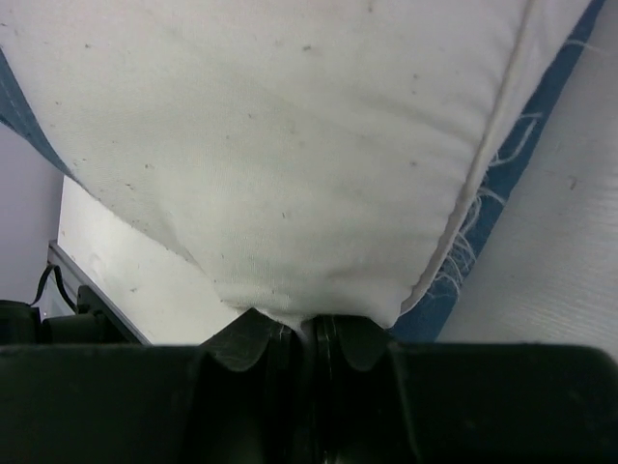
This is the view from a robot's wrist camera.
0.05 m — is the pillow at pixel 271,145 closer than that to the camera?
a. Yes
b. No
b
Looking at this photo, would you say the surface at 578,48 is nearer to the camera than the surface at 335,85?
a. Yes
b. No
b
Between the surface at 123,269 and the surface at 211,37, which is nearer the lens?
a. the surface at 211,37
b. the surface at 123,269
a
